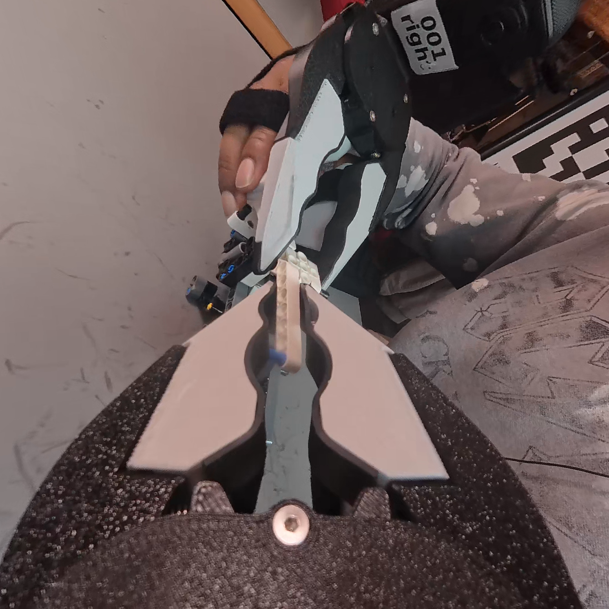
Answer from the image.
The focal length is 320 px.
Q1. Is the separation between the point at 210,462 and the camera under 0.1 metres? Return a boolean.
A1. True

Q2. What distance is the assembly @ 233,266 from the camera at, in meters? Answer in a sentence.
A2. It's roughly 0.169 metres from the lens.

Q3. How do the point at 66,112 and the point at 203,206 compare, which is closer to the camera? Tell me briefly.
A3. The point at 66,112.

Q4. How much further from the camera does the point at 73,116 appear to be than the point at 186,392, in meters? Tell me briefly.
A4. 0.119 metres, approximately.

